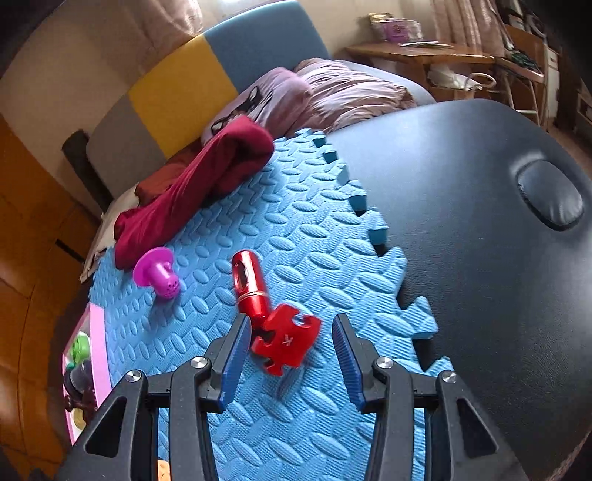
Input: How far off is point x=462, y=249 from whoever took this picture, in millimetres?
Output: 143 millimetres
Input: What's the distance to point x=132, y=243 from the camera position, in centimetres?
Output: 29.1 centimetres
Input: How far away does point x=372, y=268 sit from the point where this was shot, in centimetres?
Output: 16.6 centimetres
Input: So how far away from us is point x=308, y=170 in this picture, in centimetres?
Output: 25.7 centimetres
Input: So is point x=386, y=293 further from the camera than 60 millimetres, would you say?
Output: yes
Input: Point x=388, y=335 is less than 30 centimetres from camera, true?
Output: yes
